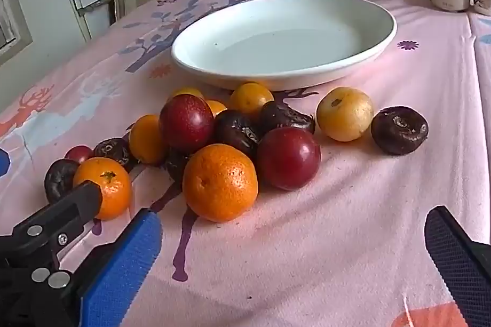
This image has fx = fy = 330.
(1) Find a red plum and give the pixel.
Solution: column 289, row 157
